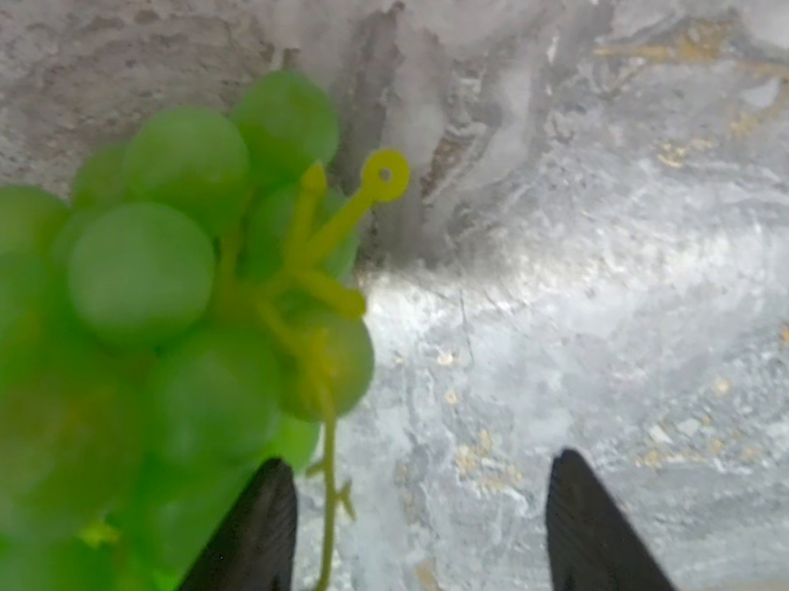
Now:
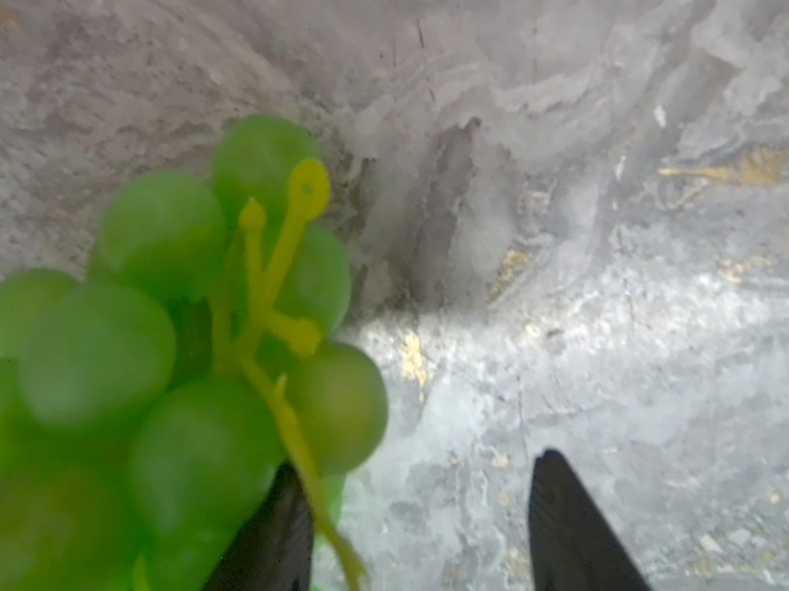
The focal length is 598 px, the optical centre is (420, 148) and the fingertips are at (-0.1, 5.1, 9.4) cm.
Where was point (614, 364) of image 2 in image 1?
[556, 257]
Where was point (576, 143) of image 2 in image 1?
[505, 25]
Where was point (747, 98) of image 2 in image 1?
out of view
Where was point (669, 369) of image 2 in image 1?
[612, 259]
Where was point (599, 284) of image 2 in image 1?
[537, 174]
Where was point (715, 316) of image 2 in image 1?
[657, 203]
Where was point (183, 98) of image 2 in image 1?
out of view
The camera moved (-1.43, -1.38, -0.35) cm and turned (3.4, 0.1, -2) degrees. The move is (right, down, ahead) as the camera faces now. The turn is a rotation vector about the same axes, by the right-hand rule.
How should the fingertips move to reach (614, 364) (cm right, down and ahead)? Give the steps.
Match in image 1: (556, 257)
Lens distortion: small, but non-square pixels can throw off triangulation
Estimated depth ~ 12.9 cm
Right of the camera ~ 4.2 cm
Down from the camera ~ 4.4 cm
Offset = (right, down, depth) - fingertips = (4.2, 4.4, 12.9) - (-0.1, 5.1, 9.4) = (4.3, -0.7, 3.5) cm
Between the fingers? no
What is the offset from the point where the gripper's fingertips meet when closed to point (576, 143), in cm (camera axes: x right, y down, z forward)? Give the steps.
Match in image 1: (505, 25)
Lens distortion: small, but non-square pixels can throw off triangulation
Estimated depth ~ 11.9 cm
Right of the camera = (x - centre x) * depth / focal length = (576 - 420) * 11.9 / 598 = 3.1 cm
Down from the camera = (y - centre y) * depth / focal length = (143 - 148) * 11.9 / 598 = -0.1 cm
Offset = (right, down, depth) - fingertips = (3.1, -0.1, 11.9) - (-0.1, 5.1, 9.4) = (3.2, -5.2, 2.5) cm
Between the fingers? no
